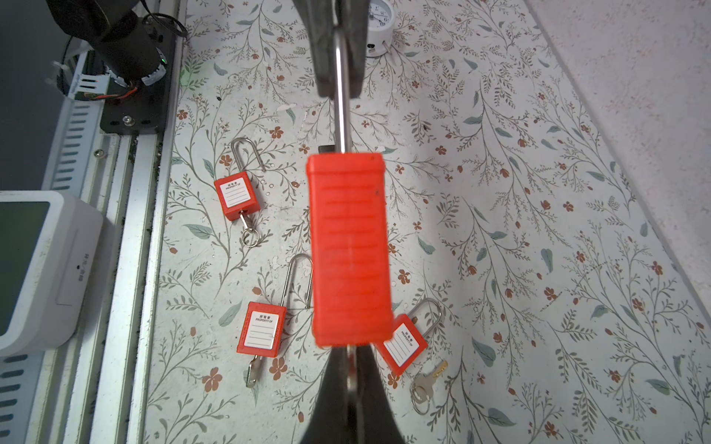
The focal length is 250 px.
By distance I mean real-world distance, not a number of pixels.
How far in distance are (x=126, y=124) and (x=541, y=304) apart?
0.57 m

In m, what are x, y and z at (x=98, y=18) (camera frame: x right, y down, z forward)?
(-0.262, -0.189, 0.256)

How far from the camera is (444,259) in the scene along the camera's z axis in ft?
1.07

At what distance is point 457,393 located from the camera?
0.27 m

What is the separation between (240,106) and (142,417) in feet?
1.15

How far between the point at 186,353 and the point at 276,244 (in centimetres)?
13.5

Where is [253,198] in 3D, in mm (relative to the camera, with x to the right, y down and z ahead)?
(-118, -17, 296)

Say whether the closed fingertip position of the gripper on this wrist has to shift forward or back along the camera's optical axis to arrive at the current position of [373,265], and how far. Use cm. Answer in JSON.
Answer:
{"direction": "back", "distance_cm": 2.8}

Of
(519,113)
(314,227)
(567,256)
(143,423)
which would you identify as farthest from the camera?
(519,113)

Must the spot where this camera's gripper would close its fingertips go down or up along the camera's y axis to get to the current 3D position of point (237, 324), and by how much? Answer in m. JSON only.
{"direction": "down", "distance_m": 0.060}

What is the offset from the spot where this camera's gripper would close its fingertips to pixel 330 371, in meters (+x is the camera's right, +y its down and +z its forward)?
(-0.006, -0.004, -0.016)

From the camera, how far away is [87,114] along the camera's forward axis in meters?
0.32

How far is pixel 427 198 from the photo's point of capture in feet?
1.16

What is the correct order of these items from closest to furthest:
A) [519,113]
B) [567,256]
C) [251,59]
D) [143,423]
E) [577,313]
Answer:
[143,423] < [577,313] < [567,256] < [251,59] < [519,113]

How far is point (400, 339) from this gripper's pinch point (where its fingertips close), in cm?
19.5

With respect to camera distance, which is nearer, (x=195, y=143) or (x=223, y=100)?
(x=195, y=143)

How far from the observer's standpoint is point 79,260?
0.805 ft

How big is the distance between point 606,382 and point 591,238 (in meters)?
0.18

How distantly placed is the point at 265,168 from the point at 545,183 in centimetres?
42.6

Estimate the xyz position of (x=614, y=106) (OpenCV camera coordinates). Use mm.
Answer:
(495, -191, 470)

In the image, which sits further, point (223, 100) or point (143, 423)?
point (223, 100)

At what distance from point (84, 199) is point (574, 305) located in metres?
0.62

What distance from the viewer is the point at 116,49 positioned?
290mm

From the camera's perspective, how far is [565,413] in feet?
0.93

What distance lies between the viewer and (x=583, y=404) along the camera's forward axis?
0.29 metres

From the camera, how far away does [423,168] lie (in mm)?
371
